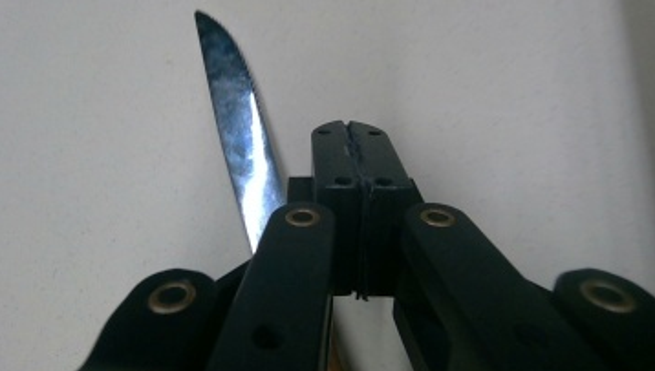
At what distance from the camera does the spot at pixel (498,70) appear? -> 11.7 centimetres
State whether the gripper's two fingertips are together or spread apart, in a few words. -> Together, closed
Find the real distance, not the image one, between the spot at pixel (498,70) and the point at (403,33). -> 3.2 centimetres
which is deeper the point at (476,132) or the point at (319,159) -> the point at (476,132)
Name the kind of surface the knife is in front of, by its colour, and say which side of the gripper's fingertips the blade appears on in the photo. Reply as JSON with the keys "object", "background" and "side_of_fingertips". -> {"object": "knife", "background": "pale surface", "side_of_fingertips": "left"}
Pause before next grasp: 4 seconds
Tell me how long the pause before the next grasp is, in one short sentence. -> The pause before the next grasp is 4 seconds.
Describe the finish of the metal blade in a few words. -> Shiny, with bluish reflections
